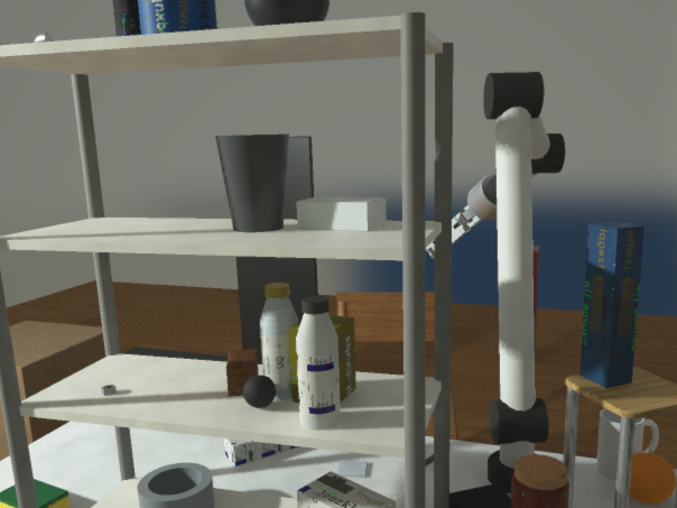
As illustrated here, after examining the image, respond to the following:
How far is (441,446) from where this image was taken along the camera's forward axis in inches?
33.20

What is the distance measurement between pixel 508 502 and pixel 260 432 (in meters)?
0.399

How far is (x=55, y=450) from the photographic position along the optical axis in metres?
1.151

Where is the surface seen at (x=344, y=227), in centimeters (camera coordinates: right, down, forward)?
(0.8, -3.1, 74.1)

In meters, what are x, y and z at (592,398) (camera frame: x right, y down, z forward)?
(0.294, 0.167, 0.713)

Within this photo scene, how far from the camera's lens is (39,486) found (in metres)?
0.979

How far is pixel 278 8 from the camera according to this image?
25.30 inches

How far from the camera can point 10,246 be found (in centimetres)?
75.1

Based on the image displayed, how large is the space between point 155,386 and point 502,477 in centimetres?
53.4

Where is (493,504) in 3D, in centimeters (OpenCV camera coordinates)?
(21.9, 35.3, 86.8)

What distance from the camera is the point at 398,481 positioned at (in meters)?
0.996

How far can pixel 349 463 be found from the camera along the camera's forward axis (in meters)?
1.049

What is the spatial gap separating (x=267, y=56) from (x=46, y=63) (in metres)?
0.263

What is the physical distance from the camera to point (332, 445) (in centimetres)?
67.5

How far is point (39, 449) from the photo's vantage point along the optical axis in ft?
3.798
